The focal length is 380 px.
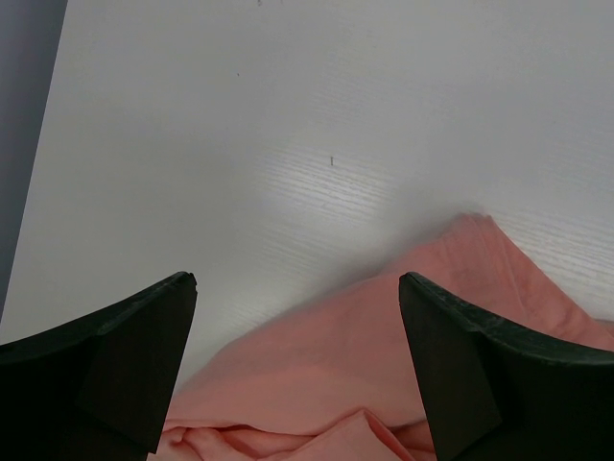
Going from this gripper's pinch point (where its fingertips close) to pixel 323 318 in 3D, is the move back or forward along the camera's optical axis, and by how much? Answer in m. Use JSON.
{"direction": "forward", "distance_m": 0.130}

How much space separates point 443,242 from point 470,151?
7.2cm

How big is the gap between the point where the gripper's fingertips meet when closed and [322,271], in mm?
154

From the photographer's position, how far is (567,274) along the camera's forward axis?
0.866ft

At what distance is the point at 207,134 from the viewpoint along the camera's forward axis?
0.32 metres

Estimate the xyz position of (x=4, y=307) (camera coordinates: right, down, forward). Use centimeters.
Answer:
(-31.0, 7.3, 37.7)

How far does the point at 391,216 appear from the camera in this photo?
11.35 inches

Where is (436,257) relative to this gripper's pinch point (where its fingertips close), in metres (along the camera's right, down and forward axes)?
(0.095, -0.001, 0.112)

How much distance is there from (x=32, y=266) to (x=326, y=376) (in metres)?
0.31

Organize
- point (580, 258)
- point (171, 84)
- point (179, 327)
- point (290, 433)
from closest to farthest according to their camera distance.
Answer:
point (179, 327) → point (580, 258) → point (290, 433) → point (171, 84)

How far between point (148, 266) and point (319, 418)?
0.644ft

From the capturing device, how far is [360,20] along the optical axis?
28.5cm

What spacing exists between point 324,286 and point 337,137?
11.8cm

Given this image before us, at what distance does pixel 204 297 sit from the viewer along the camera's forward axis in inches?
12.84

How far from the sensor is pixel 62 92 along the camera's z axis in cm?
34.7

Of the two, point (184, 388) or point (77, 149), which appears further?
point (77, 149)

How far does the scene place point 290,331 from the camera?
28.8cm

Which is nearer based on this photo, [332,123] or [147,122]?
[332,123]

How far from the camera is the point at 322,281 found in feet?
0.99

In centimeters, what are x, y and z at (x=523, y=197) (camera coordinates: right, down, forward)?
(15.3, -2.8, 26.8)

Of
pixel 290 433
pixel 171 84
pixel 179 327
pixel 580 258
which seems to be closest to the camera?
pixel 179 327

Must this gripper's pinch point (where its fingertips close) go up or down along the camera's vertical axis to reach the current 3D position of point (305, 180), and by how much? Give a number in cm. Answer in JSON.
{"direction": "up", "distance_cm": 6.1}

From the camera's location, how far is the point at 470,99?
0.27 m

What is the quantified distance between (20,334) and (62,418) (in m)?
0.39

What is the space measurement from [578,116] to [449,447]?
10.19 inches

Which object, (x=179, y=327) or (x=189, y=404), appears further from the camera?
(x=189, y=404)

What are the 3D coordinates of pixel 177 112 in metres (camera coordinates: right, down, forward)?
(-0.114, -0.106, 0.322)
